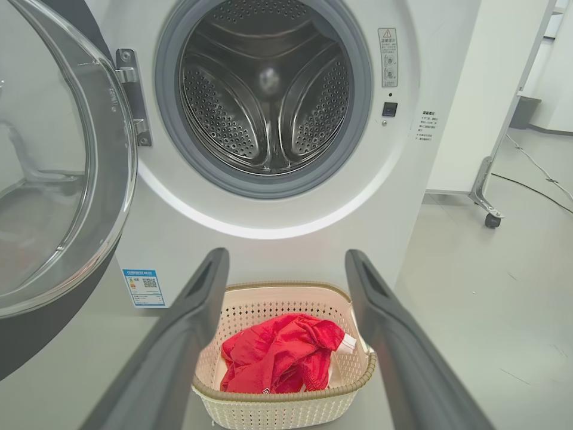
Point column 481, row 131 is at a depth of 39.4 in.
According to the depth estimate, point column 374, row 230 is 20.5 in from the camera.
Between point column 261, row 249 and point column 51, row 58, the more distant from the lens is point column 261, row 249.
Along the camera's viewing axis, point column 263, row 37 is 23.3 in out.
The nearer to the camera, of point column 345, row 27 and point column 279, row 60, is point column 345, row 27.
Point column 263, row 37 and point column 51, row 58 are 17.8 in apart.
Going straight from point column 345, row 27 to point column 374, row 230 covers 12.8 in.
